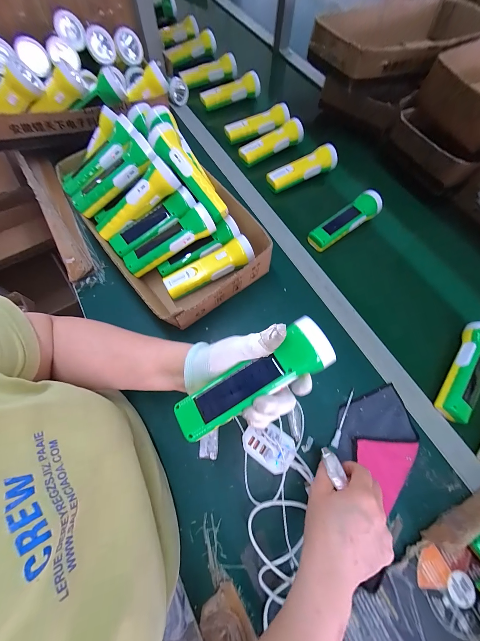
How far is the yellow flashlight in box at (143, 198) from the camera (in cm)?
42.6
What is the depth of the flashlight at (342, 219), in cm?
51.9
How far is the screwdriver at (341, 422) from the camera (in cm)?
37.7
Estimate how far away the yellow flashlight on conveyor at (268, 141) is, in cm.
60.0
